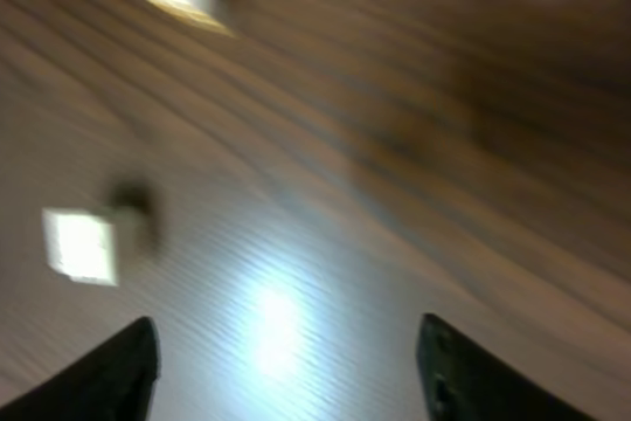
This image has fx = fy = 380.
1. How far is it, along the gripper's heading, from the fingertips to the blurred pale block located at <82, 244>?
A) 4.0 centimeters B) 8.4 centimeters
B)
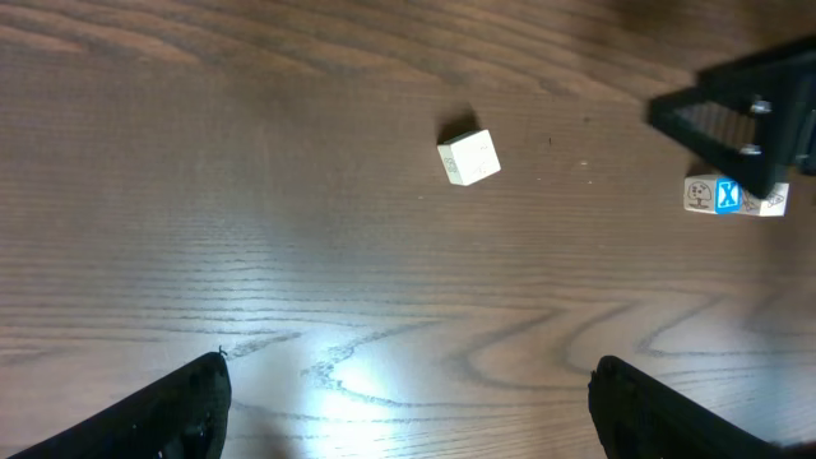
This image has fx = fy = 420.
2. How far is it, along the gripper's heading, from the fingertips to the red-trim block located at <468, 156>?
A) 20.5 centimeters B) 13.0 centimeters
A)
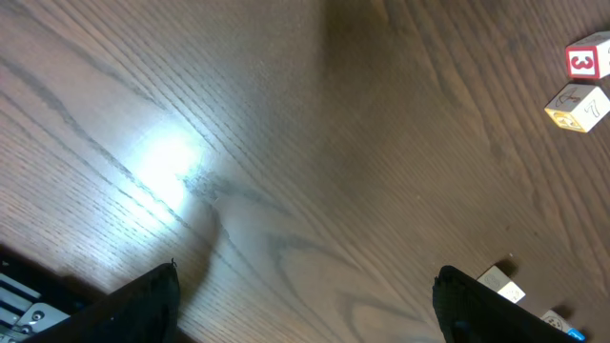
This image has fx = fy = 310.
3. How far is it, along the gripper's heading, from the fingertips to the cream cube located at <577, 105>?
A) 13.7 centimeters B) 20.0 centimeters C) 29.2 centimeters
B)
